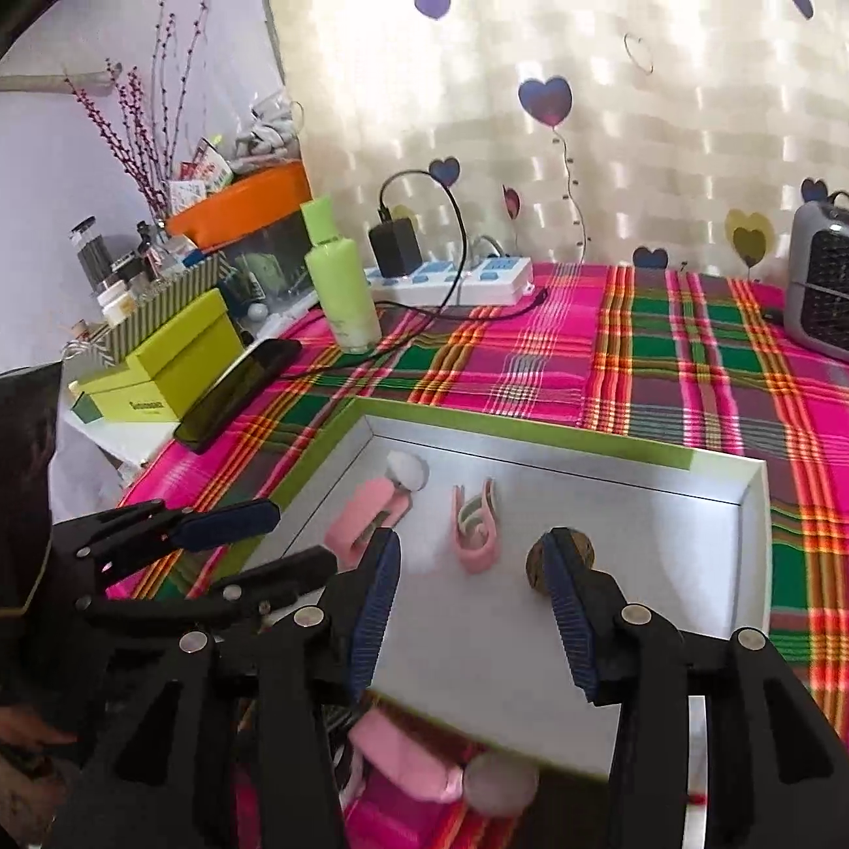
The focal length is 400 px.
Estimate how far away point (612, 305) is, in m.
0.354
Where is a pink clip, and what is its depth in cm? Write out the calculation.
Position in the image: (475, 529)
Endpoints: (452, 528), (497, 524)
Size in the image = sqrt((497 - 452)^2 + (528 - 524)^2) = 45 px
True size: about 2.1 cm
Depth = focal length * true size / size in the image = 400 * 2.1 / 45 = 18.7 cm
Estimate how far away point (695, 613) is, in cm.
14.5
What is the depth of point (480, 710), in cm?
13.8
